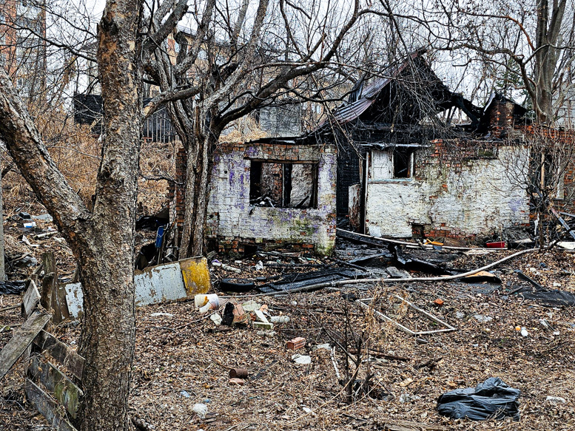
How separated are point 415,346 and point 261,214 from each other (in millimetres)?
5567

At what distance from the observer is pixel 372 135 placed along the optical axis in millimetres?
15749

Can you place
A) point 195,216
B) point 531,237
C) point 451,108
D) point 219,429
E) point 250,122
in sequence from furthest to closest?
point 250,122
point 451,108
point 531,237
point 195,216
point 219,429

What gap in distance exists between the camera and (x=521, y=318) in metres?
6.75

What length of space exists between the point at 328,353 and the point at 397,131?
11.1 meters

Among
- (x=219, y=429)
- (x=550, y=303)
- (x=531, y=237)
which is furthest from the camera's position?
(x=531, y=237)

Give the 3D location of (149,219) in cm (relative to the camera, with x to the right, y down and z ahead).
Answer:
(-346, 13, 1309)

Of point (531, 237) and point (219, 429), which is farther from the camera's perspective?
point (531, 237)

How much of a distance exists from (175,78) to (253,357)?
4.80 metres

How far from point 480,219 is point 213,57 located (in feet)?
26.7

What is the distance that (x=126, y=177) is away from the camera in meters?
3.25

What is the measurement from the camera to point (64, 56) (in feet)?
29.0

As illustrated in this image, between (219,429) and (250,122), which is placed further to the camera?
(250,122)

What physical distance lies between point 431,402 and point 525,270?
19.0ft

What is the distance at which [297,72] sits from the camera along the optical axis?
816 cm

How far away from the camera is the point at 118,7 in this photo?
315 centimetres

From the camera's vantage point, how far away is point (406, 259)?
9.58 m

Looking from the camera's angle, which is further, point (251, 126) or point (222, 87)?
point (251, 126)

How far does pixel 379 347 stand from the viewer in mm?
5603

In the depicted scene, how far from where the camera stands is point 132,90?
3.25m

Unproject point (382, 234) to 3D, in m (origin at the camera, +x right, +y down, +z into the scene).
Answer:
(2.59, 0.53, 13.54)

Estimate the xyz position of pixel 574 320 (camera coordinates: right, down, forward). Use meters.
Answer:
(4.03, 1.48, 6.72)

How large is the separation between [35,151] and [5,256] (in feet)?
22.3
